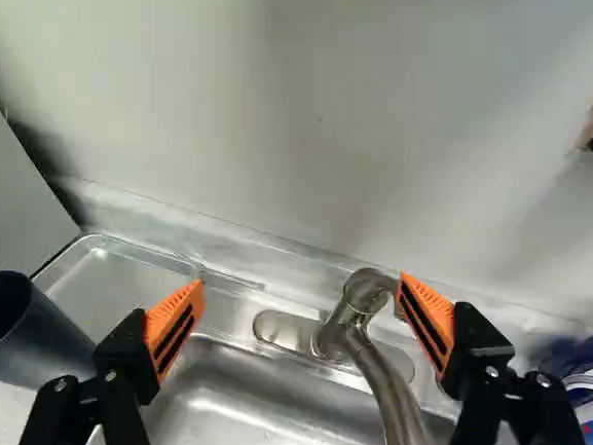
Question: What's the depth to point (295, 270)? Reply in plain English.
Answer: Somewhere near 16.7 in.

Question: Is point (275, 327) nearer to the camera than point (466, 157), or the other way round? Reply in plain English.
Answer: Point (466, 157) is nearer the lens.

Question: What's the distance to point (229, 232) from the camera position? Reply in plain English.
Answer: I'd say 16.4 in.

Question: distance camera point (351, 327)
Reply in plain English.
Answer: Around 11.2 in.

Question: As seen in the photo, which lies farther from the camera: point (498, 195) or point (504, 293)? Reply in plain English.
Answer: Point (504, 293) sits farther back.

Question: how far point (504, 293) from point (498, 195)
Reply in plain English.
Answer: Around 7.7 in, point to point.

